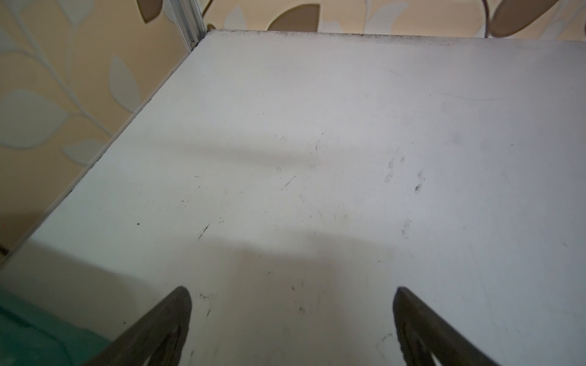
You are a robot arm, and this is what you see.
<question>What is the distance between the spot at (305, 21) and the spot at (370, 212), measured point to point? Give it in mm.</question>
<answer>349 mm</answer>
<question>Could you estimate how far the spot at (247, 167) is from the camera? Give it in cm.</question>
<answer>19.6 cm</answer>
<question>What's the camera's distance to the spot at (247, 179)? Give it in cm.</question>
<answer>18.9 cm</answer>
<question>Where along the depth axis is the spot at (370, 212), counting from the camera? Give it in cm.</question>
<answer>16.4 cm</answer>
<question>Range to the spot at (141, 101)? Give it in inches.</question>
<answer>12.6 in</answer>
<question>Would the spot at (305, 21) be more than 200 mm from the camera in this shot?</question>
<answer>Yes</answer>
